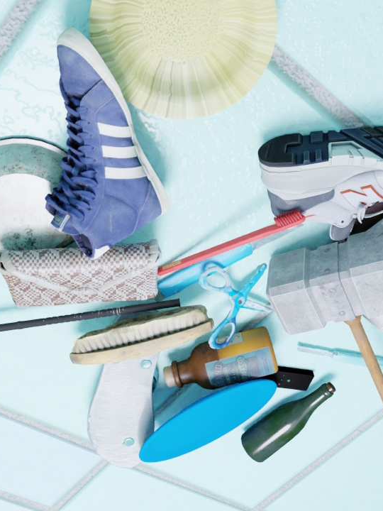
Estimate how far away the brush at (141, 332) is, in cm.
84.4
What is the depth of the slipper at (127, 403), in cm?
93.4
